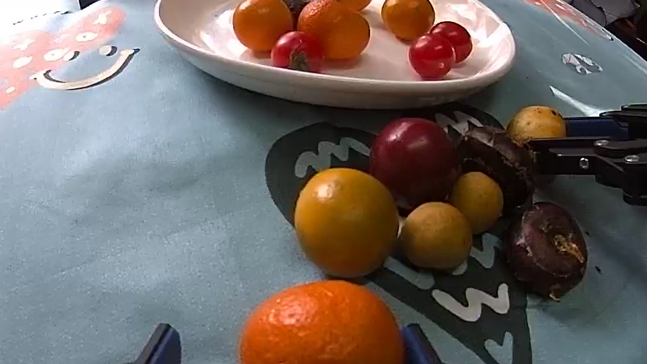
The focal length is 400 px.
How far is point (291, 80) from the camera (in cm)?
17.2
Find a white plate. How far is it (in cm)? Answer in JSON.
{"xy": [196, 8], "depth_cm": 26.7}
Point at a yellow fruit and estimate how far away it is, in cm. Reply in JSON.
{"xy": [346, 214], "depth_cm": 12.9}
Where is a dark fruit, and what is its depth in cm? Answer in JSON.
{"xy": [546, 249], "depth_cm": 13.7}
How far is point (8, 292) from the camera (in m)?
0.135
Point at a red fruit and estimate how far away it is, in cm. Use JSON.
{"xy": [414, 153], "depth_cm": 15.1}
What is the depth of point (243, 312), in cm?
13.9
